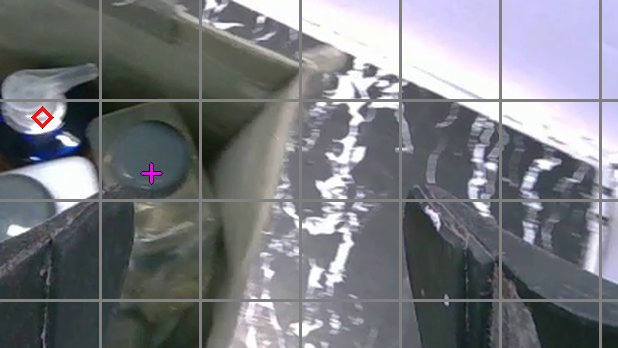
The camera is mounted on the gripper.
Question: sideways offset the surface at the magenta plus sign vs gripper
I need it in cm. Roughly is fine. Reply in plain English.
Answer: The left-right offset of the surface at the magenta plus sign with respect to the end effector is 6 cm left.

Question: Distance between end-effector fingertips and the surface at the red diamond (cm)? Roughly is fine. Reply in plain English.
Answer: The gap from the gripper tips to the surface at the red diamond is around 17 cm.

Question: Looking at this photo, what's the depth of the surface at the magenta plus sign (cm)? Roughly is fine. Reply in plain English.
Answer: The camera is separated from the surface at the magenta plus sign by 28 cm.

